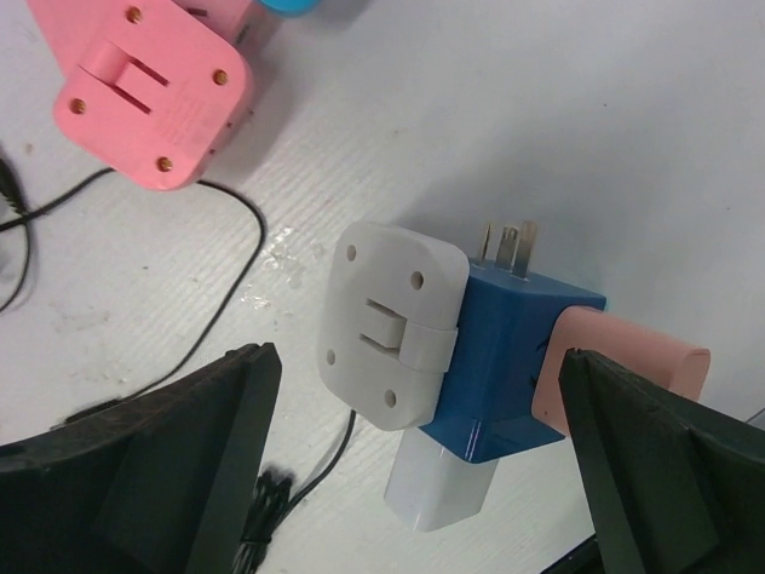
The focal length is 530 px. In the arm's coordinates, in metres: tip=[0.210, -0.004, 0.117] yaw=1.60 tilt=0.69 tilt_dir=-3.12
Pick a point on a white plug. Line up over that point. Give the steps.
White plug: at (398, 279)
Going straight down, the gripper lands at: (417, 339)
Offset right in the image ≈ -0.006 m
Offset up in the image ≈ 0.018 m
Image right, in the arm's axes = (cos(yaw), sin(yaw)) = (cos(1.60), sin(1.60)) = (-0.029, 1.000)
Image up, in the arm's axes = (-sin(yaw), cos(yaw)) = (-1.000, -0.029)
Move = offset right × image right + offset up × image up = -0.006 × (-0.029, 1.000) + 0.018 × (-1.000, -0.029) = (-0.018, -0.007) m
New position = tip + move = (0.210, -0.004) + (-0.018, -0.007) = (0.192, -0.011) m
Length of the move = √((-0.018)² + (-0.007)²) = 0.019 m
Lined up before the move (within 0.02 m)? 0.019 < 0.02, so yes
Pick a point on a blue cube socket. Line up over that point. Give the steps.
Blue cube socket: at (483, 426)
Going straight down, the gripper lands at: (417, 339)
Offset right in the image ≈ 0.021 m
Offset up in the image ≈ -0.027 m
Image right, in the arm's axes = (cos(yaw), sin(yaw)) = (cos(1.60), sin(1.60)) = (-0.029, 1.000)
Image up, in the arm's axes = (-sin(yaw), cos(yaw)) = (-1.000, -0.029)
Move = offset right × image right + offset up × image up = 0.021 × (-0.029, 1.000) + (-0.027) × (-1.000, -0.029) = (0.026, 0.022) m
New position = tip + move = (0.210, -0.004) + (0.026, 0.022) = (0.236, 0.018) m
Length of the move = √(0.026² + 0.022²) = 0.034 m
Lined up before the move (within 0.02 m)? 0.034 ≥ 0.02, so no
